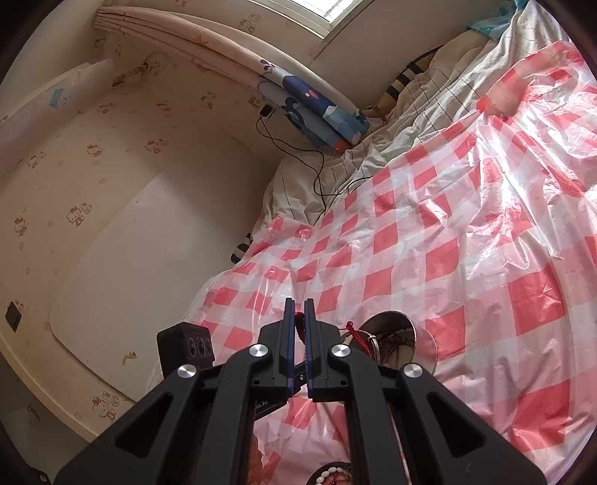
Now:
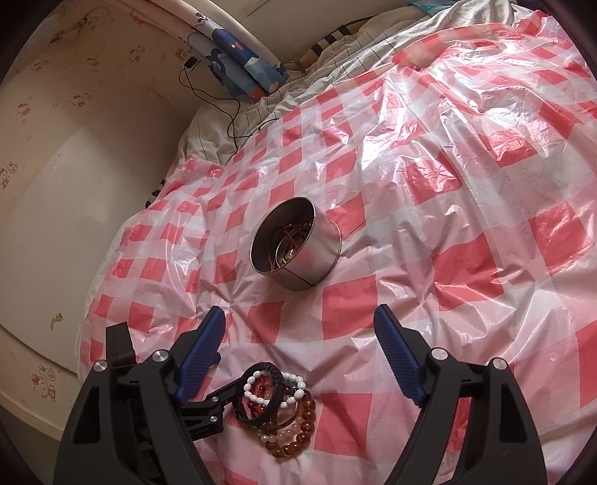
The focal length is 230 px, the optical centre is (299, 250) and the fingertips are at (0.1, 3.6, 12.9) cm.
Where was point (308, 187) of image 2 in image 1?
[406, 282]
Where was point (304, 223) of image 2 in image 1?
[399, 330]
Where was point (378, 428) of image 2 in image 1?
out of view
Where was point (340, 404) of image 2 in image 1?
out of view
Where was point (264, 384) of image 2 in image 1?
[336, 478]
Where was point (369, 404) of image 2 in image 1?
out of view
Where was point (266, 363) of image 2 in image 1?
[343, 463]
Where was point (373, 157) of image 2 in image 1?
[478, 260]
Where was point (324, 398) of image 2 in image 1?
out of view
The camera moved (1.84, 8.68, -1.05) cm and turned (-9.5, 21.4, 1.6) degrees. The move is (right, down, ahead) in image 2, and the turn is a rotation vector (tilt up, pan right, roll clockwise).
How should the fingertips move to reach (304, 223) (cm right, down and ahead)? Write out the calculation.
Same point in image 1: (399, 330)
Lens distortion: too large to triangulate
Depth by eye ≈ 28.1 cm
Right of the camera = (x − centre x) × depth ÷ focal length = (304 − 299) × 28.1 ÷ 230 = 0.6 cm
Down from the camera = (y − centre y) × depth ÷ focal length = (223 − 250) × 28.1 ÷ 230 = -3.3 cm
Offset = (right, down, depth) − fingertips = (0.6, -3.3, 28.1) − (0.1, 3.6, 12.9) = (0.5, -6.9, 15.2) cm
Would closing now pinch that exact spot? no
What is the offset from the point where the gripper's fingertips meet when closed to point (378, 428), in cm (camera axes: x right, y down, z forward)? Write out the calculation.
Same point in image 1: out of view, so can't triangulate
Depth by eye ≈ 11.2 cm
Right of the camera ≈ 5.2 cm
Down from the camera ≈ 11.9 cm
Offset = (right, down, depth) − fingertips = (5.2, 11.9, 11.2) − (0.1, 3.6, 12.9) = (5.1, 8.3, -1.7) cm
Would closing now pinch that exact spot? no
